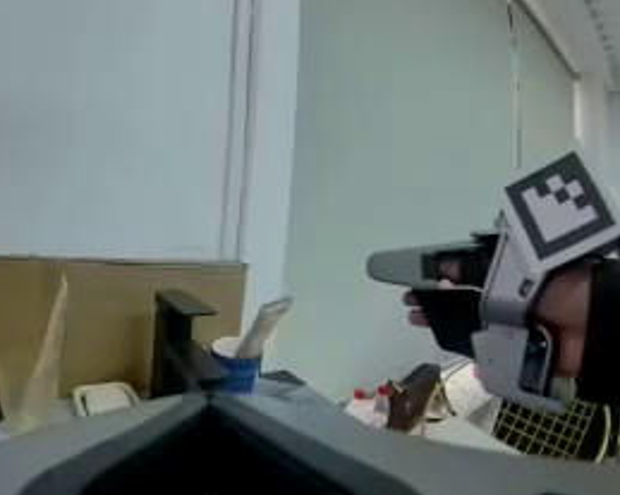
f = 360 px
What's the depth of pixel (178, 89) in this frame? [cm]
Its depth is about 52.0 cm.
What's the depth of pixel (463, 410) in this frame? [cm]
Its depth is about 140.3 cm.
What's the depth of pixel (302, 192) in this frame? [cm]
Its depth is about 90.7 cm.
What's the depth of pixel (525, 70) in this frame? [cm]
Its depth is about 203.6 cm.
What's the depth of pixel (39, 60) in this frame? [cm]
Its depth is about 37.0 cm.
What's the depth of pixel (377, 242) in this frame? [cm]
Its depth is about 113.3 cm.
